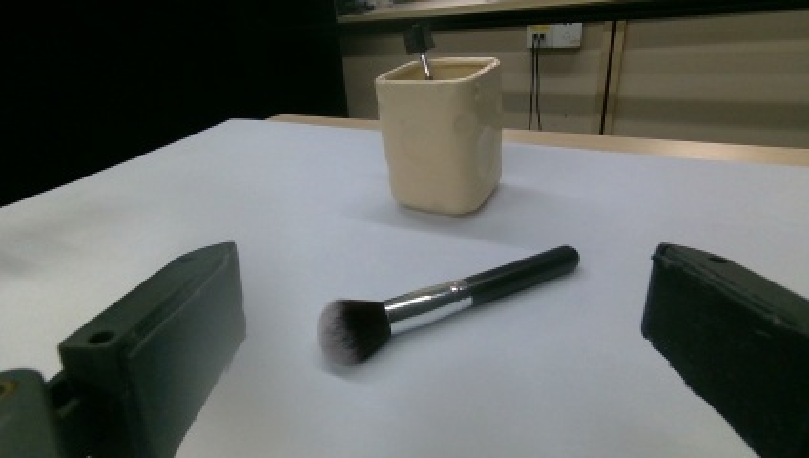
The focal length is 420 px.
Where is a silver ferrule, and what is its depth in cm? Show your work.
Pixel: (420, 308)
Edges: (387, 318), (468, 291)
Size in pixels = √((468 − 387)² + (318 − 291)²) = 85 px
Physical size ≈ 5.0 cm
Distance from the camera = focal length × physical size / size in pixels = 420 × 5.0 / 85 = 24.7 cm
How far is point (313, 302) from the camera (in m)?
0.270
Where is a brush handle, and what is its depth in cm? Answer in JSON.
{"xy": [498, 281], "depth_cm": 24.5}
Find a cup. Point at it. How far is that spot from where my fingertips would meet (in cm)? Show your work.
Where the fingertips would meet: pixel (436, 252), depth ≈ 11.2 cm
Cup: pixel (439, 111), depth ≈ 29.0 cm
Ahead = object depth − fingertip depth = 29.0 − 11.2 = 17.8 cm
Right of the fingertips ≈ 1.6 cm
Down from the fingertips ≈ -8.8 cm
Total distance = √(ahead² + right² + down²) = √(17.8² + 1.6² + (-8.8)²) = 19.9 cm
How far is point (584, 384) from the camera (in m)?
0.194
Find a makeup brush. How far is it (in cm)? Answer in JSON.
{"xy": [357, 323], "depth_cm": 21.7}
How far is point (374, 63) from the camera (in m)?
1.693
